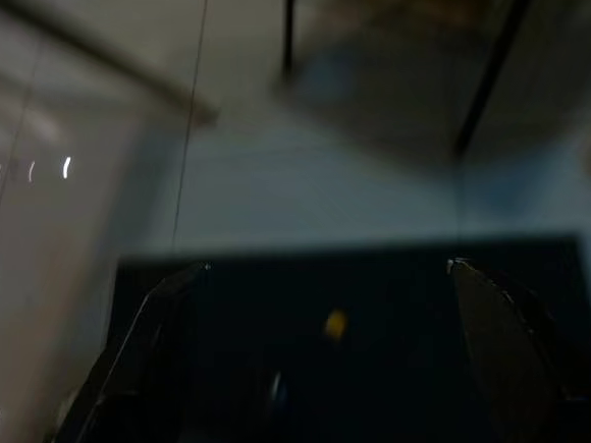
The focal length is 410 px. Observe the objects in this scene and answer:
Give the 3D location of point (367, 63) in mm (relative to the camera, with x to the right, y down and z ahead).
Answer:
(160, -351, 927)

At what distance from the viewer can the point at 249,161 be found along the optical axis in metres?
0.940

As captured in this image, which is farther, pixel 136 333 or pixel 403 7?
pixel 403 7

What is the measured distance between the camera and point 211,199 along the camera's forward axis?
93.9cm

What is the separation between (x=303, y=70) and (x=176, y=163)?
1.230 ft

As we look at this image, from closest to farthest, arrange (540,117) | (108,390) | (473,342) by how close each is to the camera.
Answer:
(108,390) < (473,342) < (540,117)

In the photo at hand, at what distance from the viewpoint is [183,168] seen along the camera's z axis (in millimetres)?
1000

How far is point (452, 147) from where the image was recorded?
836mm

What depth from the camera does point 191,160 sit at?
39.41 inches

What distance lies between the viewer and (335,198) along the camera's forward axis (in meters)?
0.855

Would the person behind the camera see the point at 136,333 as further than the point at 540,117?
No

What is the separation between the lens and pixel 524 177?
80.9cm

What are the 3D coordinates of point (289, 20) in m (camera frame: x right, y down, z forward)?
(-0.012, -0.427, 0.886)

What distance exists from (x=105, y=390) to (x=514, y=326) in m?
0.071

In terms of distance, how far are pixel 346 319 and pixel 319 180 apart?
0.293m

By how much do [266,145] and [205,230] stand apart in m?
0.234

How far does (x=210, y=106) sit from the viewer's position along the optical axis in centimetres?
102.9

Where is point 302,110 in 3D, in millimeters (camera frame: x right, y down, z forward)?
(15, -249, 939)

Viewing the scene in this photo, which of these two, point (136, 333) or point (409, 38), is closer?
point (136, 333)

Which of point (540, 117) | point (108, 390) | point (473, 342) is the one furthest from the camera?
point (540, 117)

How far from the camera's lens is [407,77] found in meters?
0.890

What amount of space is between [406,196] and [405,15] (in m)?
0.425
